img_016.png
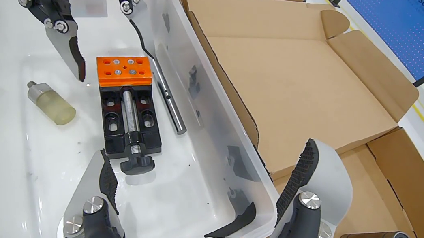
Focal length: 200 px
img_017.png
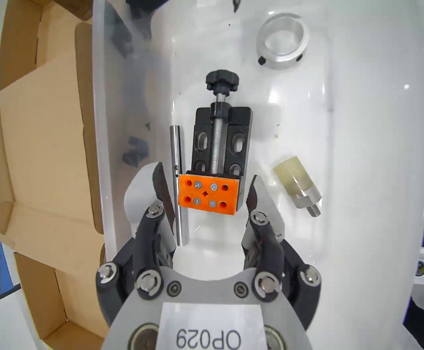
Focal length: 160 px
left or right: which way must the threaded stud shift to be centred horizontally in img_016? right
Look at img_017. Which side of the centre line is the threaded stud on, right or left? right
